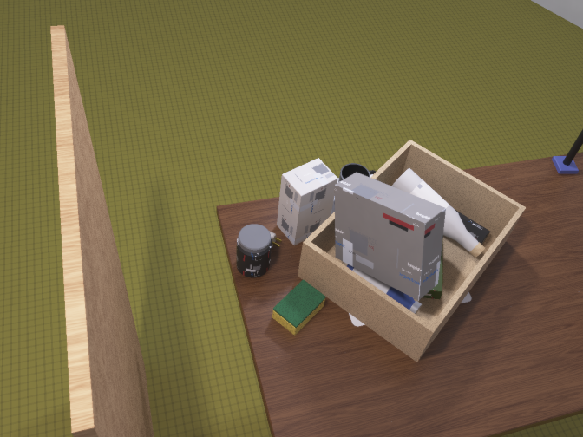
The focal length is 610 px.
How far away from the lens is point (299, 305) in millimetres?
1198

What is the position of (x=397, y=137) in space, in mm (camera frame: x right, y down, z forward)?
(464, -355, 2652)

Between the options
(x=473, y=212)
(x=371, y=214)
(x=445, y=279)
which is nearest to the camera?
(x=371, y=214)

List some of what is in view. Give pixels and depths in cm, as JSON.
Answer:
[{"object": "sponge", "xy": [298, 307], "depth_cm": 119.5}, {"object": "bottle", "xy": [451, 216], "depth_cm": 125.9}, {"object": "box", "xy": [305, 199], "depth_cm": 122.4}]

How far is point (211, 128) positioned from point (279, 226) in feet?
4.369

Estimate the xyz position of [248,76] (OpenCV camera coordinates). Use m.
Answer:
(-0.197, -0.653, 2.823)

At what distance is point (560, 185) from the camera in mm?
1518

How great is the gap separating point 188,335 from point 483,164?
1444 millimetres

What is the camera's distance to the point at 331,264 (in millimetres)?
1170

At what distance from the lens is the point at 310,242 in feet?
3.911

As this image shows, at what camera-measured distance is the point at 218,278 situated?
2.124 meters

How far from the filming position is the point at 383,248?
1125mm

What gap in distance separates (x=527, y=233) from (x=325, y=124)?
139.1cm

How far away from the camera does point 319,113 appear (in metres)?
2.708

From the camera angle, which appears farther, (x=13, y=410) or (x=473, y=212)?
(x=13, y=410)

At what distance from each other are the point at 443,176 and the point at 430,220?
380 millimetres

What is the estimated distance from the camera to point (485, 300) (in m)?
1.284

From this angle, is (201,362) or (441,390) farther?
(201,362)
